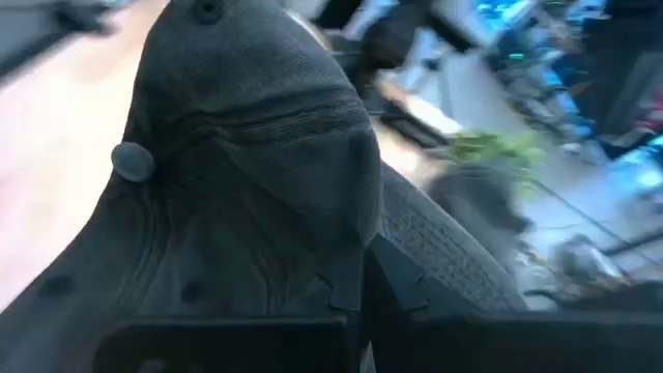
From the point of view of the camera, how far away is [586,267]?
2.534 metres

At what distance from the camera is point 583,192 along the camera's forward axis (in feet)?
12.464

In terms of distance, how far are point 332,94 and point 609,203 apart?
16.953ft

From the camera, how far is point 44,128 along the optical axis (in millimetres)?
316

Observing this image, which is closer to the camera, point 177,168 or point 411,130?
point 177,168

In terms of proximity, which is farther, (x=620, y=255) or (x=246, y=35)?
(x=620, y=255)

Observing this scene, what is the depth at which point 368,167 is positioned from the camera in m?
0.117

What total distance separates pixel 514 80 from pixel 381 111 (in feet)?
15.193

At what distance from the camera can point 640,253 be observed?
2941mm

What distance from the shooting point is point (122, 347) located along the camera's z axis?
0.035 metres

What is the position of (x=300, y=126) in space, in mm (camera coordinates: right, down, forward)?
(-11, -21, 118)

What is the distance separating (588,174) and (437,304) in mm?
5333

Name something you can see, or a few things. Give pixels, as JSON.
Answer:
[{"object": "stitched brim", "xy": [437, 234]}]

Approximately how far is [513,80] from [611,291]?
329.5 centimetres

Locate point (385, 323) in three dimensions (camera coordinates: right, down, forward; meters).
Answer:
(0.012, 0.030, 0.075)

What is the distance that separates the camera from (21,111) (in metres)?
0.314

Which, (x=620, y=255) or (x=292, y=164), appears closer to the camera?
(x=292, y=164)

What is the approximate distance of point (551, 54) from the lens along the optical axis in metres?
4.355
